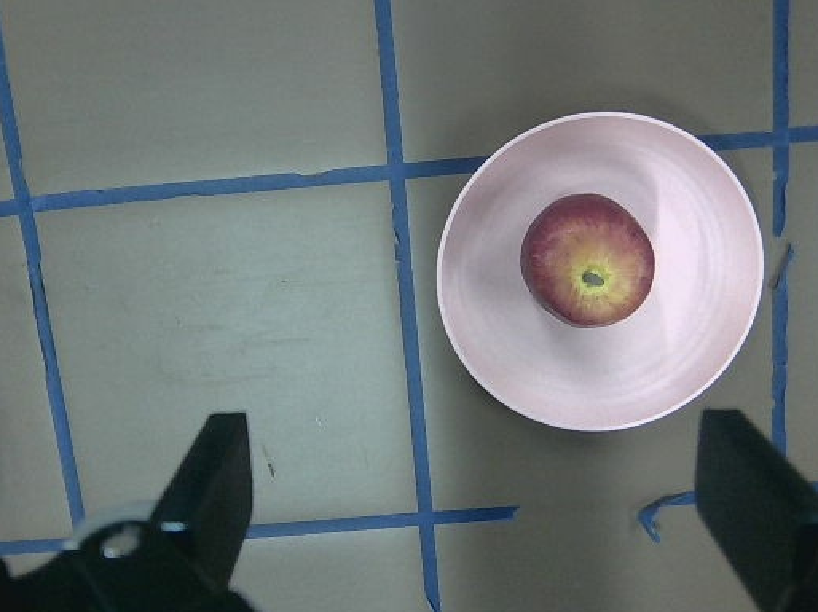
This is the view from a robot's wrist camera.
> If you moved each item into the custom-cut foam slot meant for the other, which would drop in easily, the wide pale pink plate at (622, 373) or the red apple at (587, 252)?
The red apple.
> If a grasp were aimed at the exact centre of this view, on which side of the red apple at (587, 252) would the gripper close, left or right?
Left.
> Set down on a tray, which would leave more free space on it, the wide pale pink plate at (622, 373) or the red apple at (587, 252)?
The red apple.
